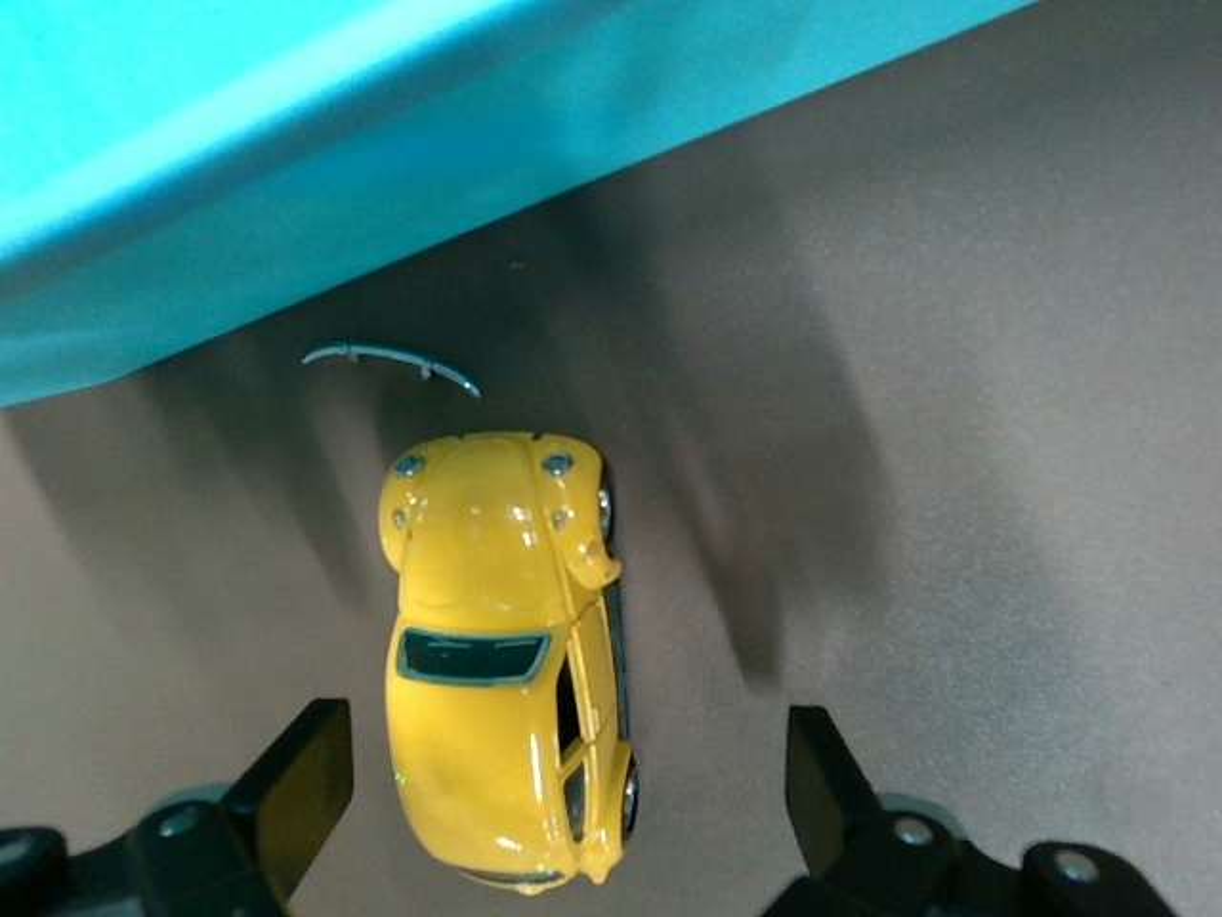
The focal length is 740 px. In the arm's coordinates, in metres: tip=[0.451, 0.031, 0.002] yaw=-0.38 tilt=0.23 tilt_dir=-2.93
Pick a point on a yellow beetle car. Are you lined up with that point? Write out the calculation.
Yellow beetle car: at (506, 702)
Spot straight below the gripper: (570, 746)
Error right in the picture ≈ -0.005 m
Error up in the picture ≈ 0.024 m
Picture right, in the arm's axes = (cos(yaw), sin(yaw)) = (cos(-0.38), sin(-0.38)) = (0.929, -0.371)
Picture up, in the arm's axes = (-sin(yaw), cos(yaw)) = (0.371, 0.929)
Move = error right · picture right + error up · picture up = -0.005 · (0.929, -0.371) + 0.024 · (0.371, 0.929) = (0.004, 0.024) m
Goal = tip + move = (0.451, 0.031) + (0.004, 0.024) = (0.455, 0.055) m
Length of the move = √(0.004² + 0.024²) = 0.024 m
Lined up (within 0.02 m)? 0.024 ≥ 0.02, so no
